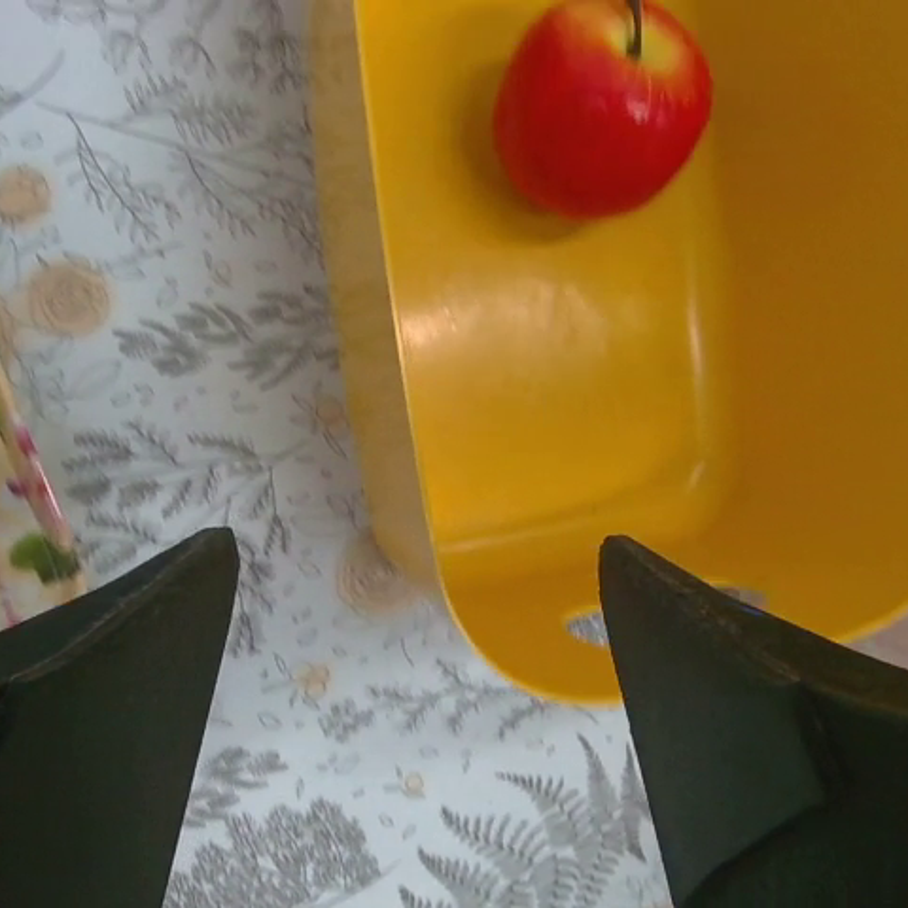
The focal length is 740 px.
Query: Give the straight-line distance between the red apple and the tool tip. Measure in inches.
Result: About 7.5 inches straight-line.
